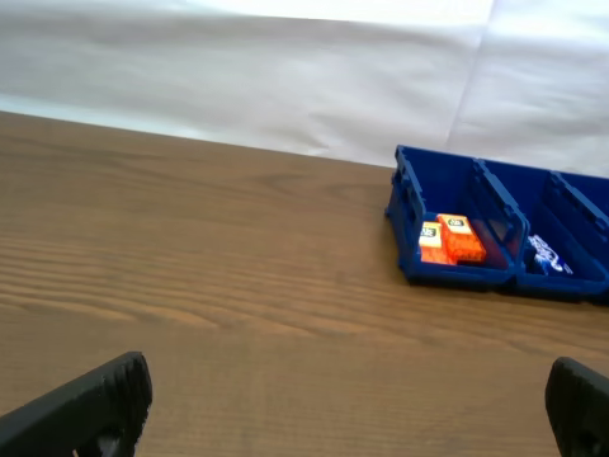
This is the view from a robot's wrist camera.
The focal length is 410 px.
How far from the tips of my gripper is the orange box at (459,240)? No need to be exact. About 0.33 metres
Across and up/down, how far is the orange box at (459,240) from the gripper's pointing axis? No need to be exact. Right 0.10 metres, down 0.12 metres
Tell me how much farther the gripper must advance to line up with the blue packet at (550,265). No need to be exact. About 0.30 metres
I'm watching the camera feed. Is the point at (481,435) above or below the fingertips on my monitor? Below
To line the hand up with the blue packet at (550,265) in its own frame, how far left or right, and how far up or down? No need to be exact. Right 0.19 metres, down 0.14 metres
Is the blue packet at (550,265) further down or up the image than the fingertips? Up
